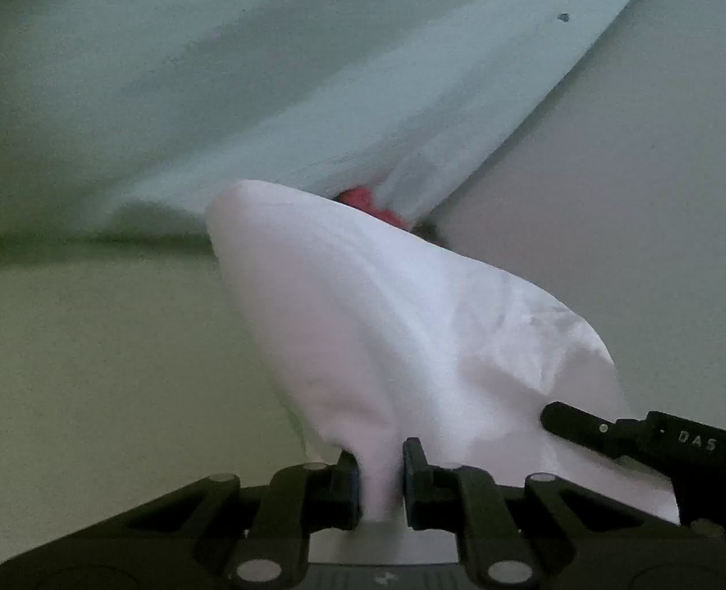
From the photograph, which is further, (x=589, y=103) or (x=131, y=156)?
(x=589, y=103)

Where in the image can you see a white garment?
[402, 332]

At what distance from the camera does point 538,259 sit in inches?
22.98

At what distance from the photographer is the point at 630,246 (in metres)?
0.491

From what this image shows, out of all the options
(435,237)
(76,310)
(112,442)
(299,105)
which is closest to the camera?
(112,442)

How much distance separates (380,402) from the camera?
0.135 m

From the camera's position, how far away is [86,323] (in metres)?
0.319

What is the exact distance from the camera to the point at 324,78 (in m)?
0.379

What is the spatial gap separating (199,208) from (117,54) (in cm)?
20.9

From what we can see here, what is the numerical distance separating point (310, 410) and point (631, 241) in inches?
20.83

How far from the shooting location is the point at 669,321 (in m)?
0.453

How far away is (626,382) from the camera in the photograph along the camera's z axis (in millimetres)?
497

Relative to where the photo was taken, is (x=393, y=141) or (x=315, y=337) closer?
(x=315, y=337)

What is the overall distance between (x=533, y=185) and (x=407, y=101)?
241 mm

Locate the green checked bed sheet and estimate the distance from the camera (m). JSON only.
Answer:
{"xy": [72, 360], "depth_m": 0.285}

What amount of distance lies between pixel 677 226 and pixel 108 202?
65.7cm

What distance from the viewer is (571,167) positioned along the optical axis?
1.774 feet

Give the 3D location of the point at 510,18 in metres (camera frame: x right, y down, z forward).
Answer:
(0.163, -0.326, 0.399)

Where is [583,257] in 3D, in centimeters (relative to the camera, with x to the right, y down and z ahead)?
(30.4, -5.8, 53.8)
